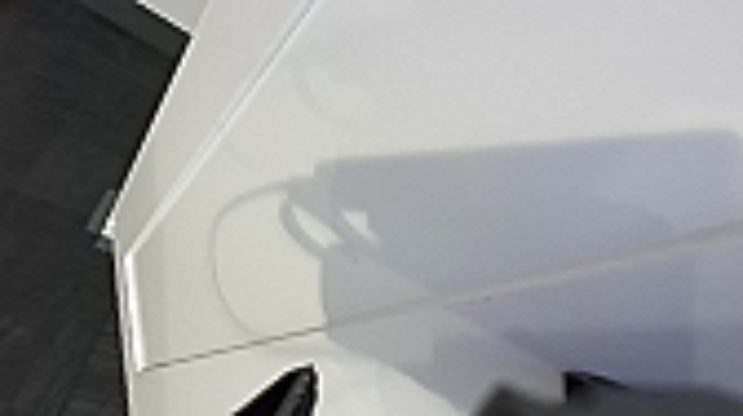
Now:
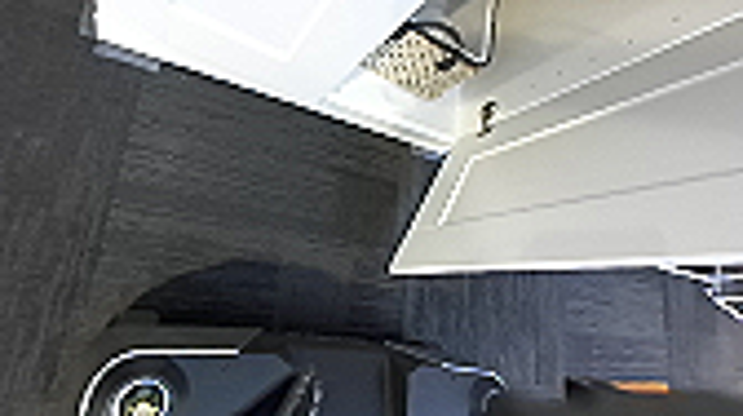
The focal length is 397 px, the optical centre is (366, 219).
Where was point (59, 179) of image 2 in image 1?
[34, 367]
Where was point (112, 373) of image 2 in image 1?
out of view
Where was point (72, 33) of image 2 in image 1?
[81, 231]
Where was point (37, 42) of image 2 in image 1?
[48, 239]
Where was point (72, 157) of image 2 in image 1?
[52, 345]
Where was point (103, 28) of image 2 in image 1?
[110, 230]
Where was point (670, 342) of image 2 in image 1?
out of view
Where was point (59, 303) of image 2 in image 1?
out of view
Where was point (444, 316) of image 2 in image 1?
out of view
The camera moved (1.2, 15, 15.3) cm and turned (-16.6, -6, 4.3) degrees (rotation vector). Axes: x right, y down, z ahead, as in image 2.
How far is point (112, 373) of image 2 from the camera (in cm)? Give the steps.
Match in image 1: out of view, so can't triangulate
Depth by eye ≈ 42.8 cm
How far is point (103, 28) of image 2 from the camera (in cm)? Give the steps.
Match in image 1: (110, 230)
Lens distortion: small
With the camera's turn undone = (110, 230) rotated by (16.6, 6, -4.3) degrees = (157, 133)
Shift in y = 133 − 28 = 105 px
Pixels from centre = 133 − 219 = -86 px
Depth = (focal length × move down − pixels from centre × move ahead) / shift = (397 × 15 − (-86) × 15.3) / 105 = (5955 − (-1315.8)) / 105 = 7270.8 / 105 = 69.2 cm
